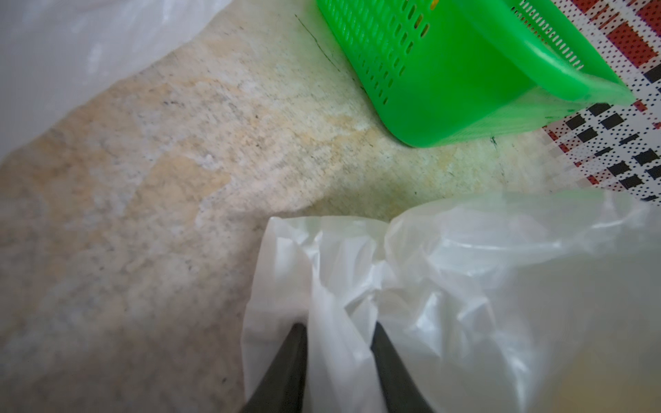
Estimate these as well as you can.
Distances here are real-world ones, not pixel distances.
Please compute the straight-line distance between point [240, 300] and point [291, 207]. Tell me briefly.

It comes to 4.8 cm.

What's the as-the-crow-flies distance from point [606, 139] to point [80, 282]? Tell me briefly.

They're about 69.0 cm apart.

depth of point [240, 300]
Tell me briefly.

It's about 9.6 cm away.

How far off is point [372, 43] from whoever took this picture? Tell me briefly.

Its depth is about 16.9 cm.

Say the depth of point [247, 81]. Tell me briefly.

Looks like 14.5 cm.

How much is the distance from point [294, 25] to point [247, 81]? Tell me briefly.

~8.6 cm

What's the distance to point [606, 139] from the camera position? Tell me briefly.

It's about 42.1 cm away.

How do point [80, 282] and point [294, 25] compare, which is closer to the camera? Tell me briefly.

Point [80, 282].

